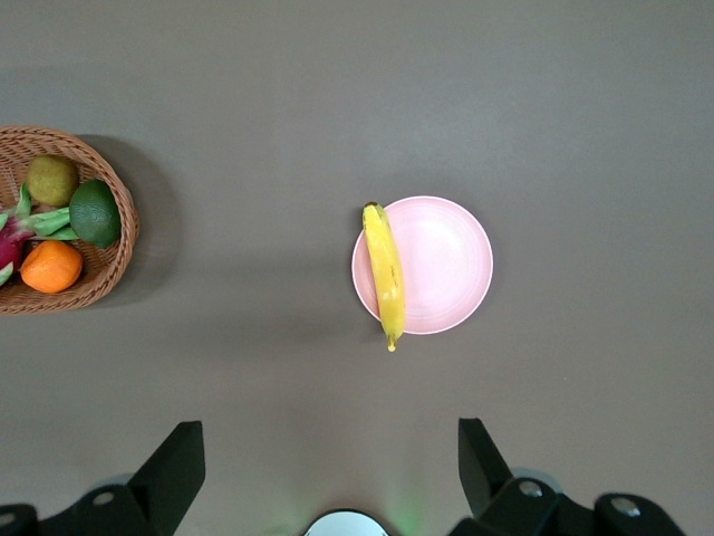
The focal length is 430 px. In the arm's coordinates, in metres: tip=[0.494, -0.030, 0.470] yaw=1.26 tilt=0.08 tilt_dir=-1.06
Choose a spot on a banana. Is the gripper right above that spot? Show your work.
Banana: at (385, 261)
Going straight down, the gripper lands at: (365, 257)
Gap right in the picture ≈ 0.027 m
Gap up in the picture ≈ -0.001 m
Picture right, in the arm's axes = (cos(yaw), sin(yaw)) = (cos(1.26), sin(1.26)) = (0.306, 0.952)
Picture up, in the arm's axes = (-sin(yaw), cos(yaw)) = (-0.952, 0.306)
Move = gap right × picture right + gap up × picture up = 0.027 × (0.306, 0.952) + (-0.001) × (-0.952, 0.306) = (0.009, 0.025) m
Goal = tip + move = (0.494, -0.030) + (0.009, 0.025) = (0.503, -0.005) m
Distance to move = √(0.009² + 0.025²) = 0.027 m
Lined up (within 0.02 m)? 0.027 ≥ 0.02, so no
